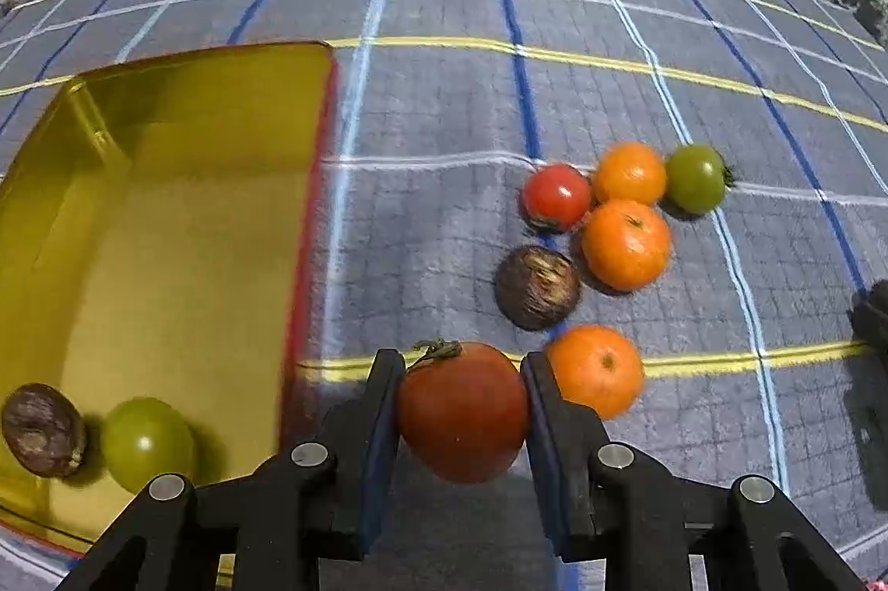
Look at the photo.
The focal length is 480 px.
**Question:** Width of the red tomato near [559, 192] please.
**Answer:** 31 millimetres

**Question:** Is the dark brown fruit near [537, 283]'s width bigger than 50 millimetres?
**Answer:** No

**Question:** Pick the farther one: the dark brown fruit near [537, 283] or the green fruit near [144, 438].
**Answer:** The dark brown fruit

